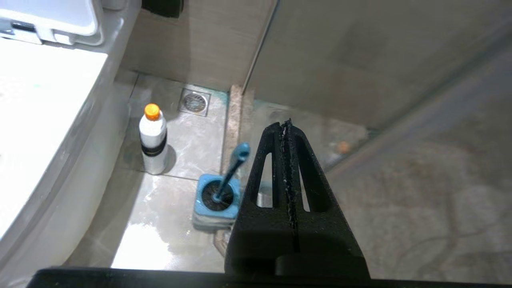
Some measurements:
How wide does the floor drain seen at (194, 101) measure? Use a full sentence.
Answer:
The physical width of the floor drain seen at (194, 101) comes out to 9.7 cm.
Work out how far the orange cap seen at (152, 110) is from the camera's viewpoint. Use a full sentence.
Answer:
The orange cap seen at (152, 110) sits 54.0 cm from the camera.
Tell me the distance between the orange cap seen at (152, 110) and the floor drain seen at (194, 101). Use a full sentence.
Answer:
The distance from the orange cap seen at (152, 110) to the floor drain seen at (194, 101) is 38.8 cm.
